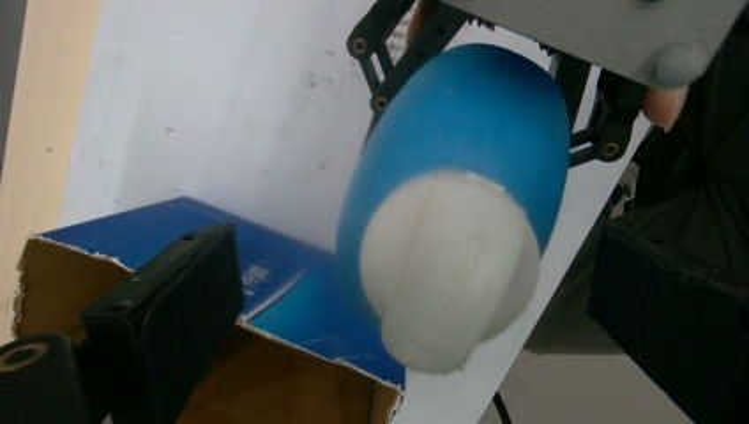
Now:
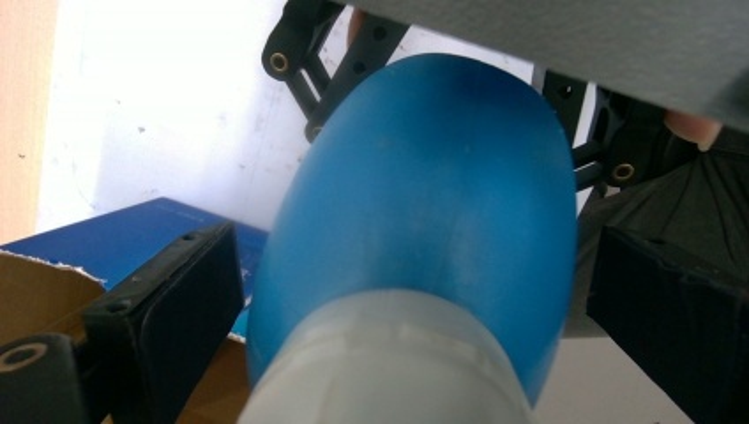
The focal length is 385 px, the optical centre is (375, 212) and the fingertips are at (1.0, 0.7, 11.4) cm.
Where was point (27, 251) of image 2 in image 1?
[66, 240]
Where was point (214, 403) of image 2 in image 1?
[229, 400]
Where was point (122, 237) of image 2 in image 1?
[147, 233]
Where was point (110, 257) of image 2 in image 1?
[139, 250]
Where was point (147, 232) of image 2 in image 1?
[172, 229]
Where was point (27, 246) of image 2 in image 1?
[63, 236]
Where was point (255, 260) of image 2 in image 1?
[275, 261]
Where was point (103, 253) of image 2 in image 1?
[131, 247]
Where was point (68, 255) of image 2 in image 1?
[103, 246]
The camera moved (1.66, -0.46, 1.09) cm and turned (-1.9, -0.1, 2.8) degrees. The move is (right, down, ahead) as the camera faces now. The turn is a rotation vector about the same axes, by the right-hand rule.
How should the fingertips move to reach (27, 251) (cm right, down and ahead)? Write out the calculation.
In image 1: (66, 240)
Lens distortion: small
Without the rotation = (66, 240) rotated by (1.9, 0.1, -2.8) degrees = (69, 242)
Parallax in x = 69 − 27 = 42 px
Pixels from centre = 69 − 375 = -306 px
Depth = (focal length × move right − pixels from centre × move ahead) ÷ parallax = (385 × 1.66 − (-306) × 1.09) ÷ 42 = (639.1 − (-333.54)) ÷ 42 = 972.64 ÷ 42 = 23.2 cm
Right of the camera ≈ -21.2 cm
Down from the camera ≈ 2.4 cm
From the fingertips = (right, down, depth) − fingertips = (-21.2, 2.4, 23.2) − (1.0, 0.7, 11.4) = (-22.2, 1.7, 11.8) cm
Between the fingers? no
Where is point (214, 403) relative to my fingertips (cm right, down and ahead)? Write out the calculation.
In image 1: (229, 400)
Lens distortion: small
Without the rotation = (229, 400) rotated by (1.9, 0.1, -2.8) degrees = (241, 391)
Parallax in x = 241 − 214 = 27 px
Pixels from centre = 241 − 375 = -134 px
Depth = (focal length × move right − pixels from centre × move ahead) ÷ parallax = (385 × 1.66 − (-134) × 1.09) ÷ 27 = (639.1 − (-146.06)) ÷ 27 = 785.16 ÷ 27 = 29.1 cm
Right of the camera ≈ -12.3 cm
Down from the camera ≈ 14.6 cm
From the fingertips = (right, down, depth) − fingertips = (-12.3, 14.6, 29.1) − (1.0, 0.7, 11.4) = (-13.3, 13.9, 17.7) cm
Between the fingers? no
